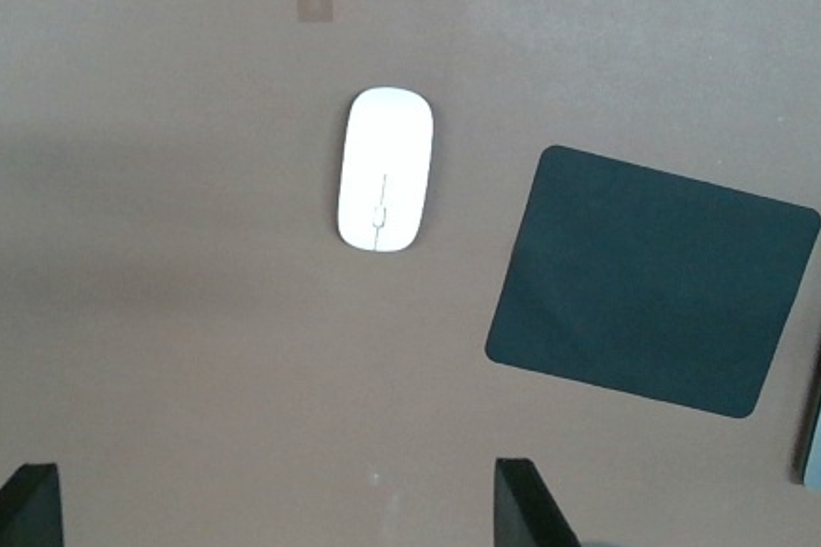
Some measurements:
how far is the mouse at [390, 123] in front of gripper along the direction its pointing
The remaining forward travel before the fingers are even with the mouse at [390, 123] is 34.0 centimetres.
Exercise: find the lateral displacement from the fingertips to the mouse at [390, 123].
The horizontal offset in the image from the tool tip to the mouse at [390, 123] is 5.2 centimetres to the right.
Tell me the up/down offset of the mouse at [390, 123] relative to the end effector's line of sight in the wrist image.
To bring the jaws onto the mouse at [390, 123] vertically in the wrist view, the gripper should travel 8.2 centimetres up.
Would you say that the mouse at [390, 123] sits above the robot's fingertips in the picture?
Yes.
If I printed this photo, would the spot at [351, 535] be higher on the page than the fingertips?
No.
